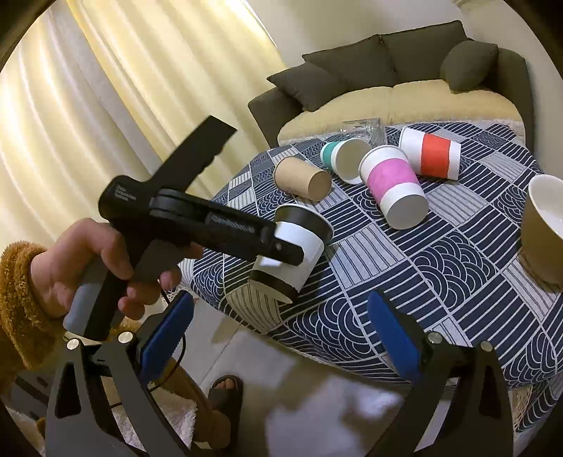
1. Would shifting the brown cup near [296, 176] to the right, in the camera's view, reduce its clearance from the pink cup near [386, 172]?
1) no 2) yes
2)
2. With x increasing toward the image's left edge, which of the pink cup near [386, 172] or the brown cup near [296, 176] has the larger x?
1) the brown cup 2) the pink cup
1)
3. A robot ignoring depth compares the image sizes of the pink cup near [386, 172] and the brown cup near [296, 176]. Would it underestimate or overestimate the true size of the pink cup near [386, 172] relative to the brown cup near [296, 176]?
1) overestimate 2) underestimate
1)
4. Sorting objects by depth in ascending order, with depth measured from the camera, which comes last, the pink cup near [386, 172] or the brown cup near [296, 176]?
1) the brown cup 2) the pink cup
1)
